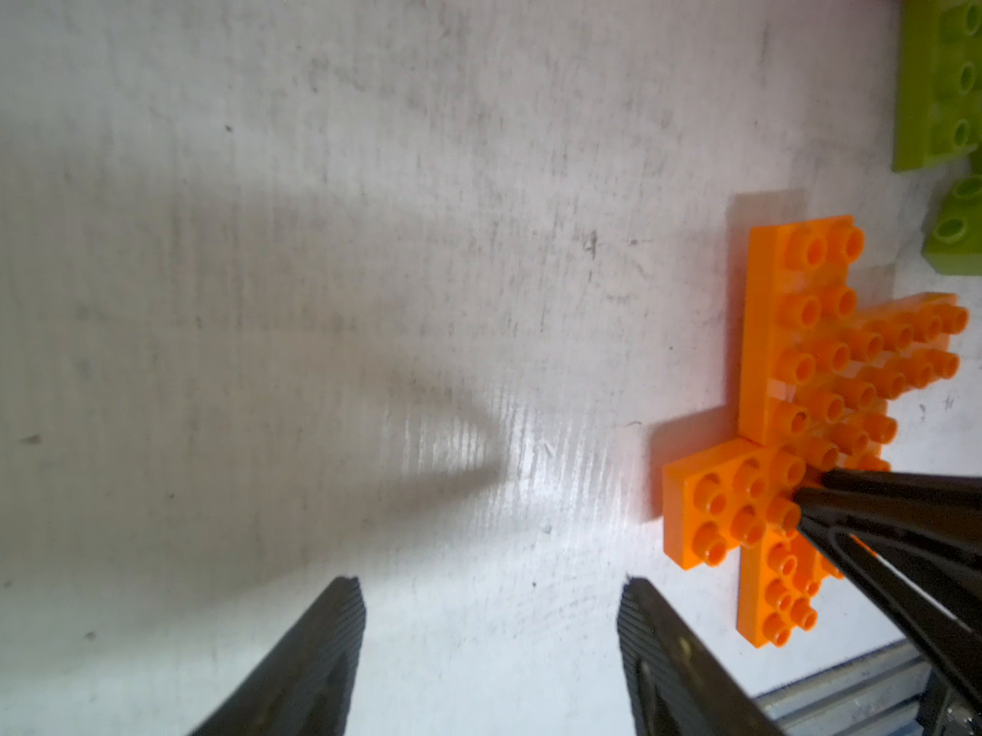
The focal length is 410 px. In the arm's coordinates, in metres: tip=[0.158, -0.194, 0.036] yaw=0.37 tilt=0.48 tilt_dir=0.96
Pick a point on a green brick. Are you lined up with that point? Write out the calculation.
Green brick: at (950, 67)
Spot straight below the gripper: (455, 534)
Error right in the image ≈ 0.166 m
Error up in the image ≈ 0.131 m
Image right, in the arm's axes = (cos(yaw), sin(yaw)) = (cos(0.37), sin(0.37)) = (0.932, 0.362)
Image up, in the arm's axes = (-sin(yaw), cos(yaw)) = (-0.362, 0.932)
Move = error right × image right + error up × image up = 0.166 × (0.932, 0.362) + 0.131 × (-0.362, 0.932) = (0.107, 0.182) m
Target = tip + move = (0.158, -0.194) + (0.107, 0.182) = (0.265, -0.012) m
Distance to move = √(0.107² + 0.182²) = 0.211 m
Lined up (within 0.02 m)? 0.211 ≥ 0.02, so no
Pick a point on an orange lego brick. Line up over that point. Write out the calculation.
Orange lego brick: at (729, 486)
Spot straight below the gripper: (455, 534)
Error right in the image ≈ 0.086 m
Error up in the image ≈ 0.005 m
Image right, in the arm's axes = (cos(yaw), sin(yaw)) = (cos(0.37), sin(0.37)) = (0.932, 0.362)
Image up, in the arm's axes = (-sin(yaw), cos(yaw)) = (-0.362, 0.932)
Move = error right × image right + error up × image up = 0.086 × (0.932, 0.362) + 0.005 × (-0.362, 0.932) = (0.078, 0.036) m
Target = tip + move = (0.158, -0.194) + (0.078, 0.036) = (0.236, -0.158) m
Distance to move = √(0.078² + 0.036²) = 0.086 m
Lined up before the move (within 0.02 m)? 0.086 ≥ 0.02, so no
